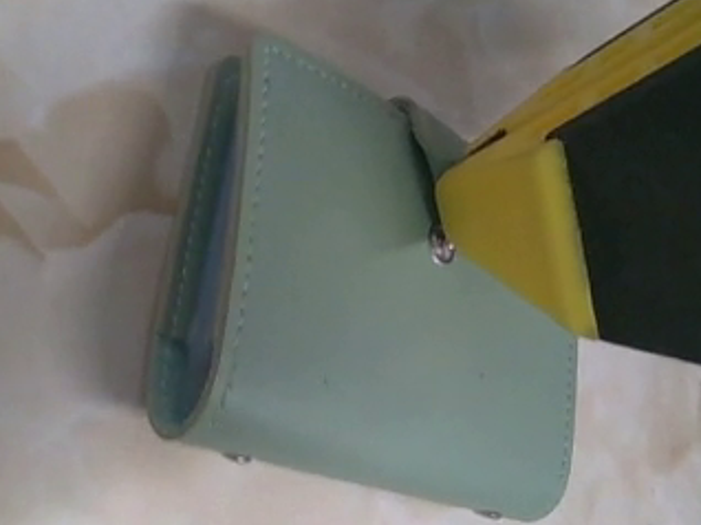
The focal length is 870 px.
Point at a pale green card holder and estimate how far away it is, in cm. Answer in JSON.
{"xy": [316, 347], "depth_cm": 15.0}
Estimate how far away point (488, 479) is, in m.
0.179
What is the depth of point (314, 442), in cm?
15.0
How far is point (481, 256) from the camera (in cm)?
16.2
